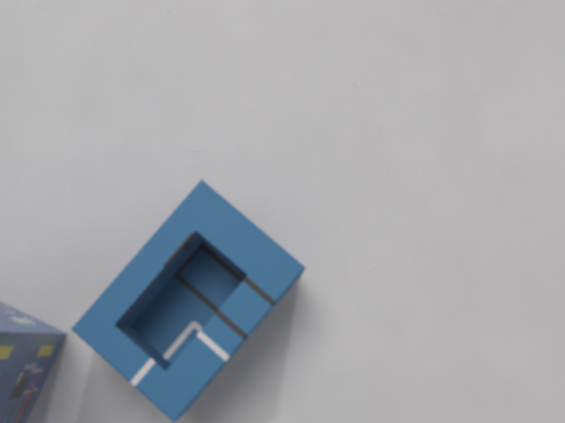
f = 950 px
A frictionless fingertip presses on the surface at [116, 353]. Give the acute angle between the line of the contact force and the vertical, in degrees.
Around 0°
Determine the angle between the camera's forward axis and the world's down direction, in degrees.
Around 8°
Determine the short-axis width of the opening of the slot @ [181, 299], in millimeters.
Around 21 mm
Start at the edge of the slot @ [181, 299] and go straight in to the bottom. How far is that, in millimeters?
Around 33 mm
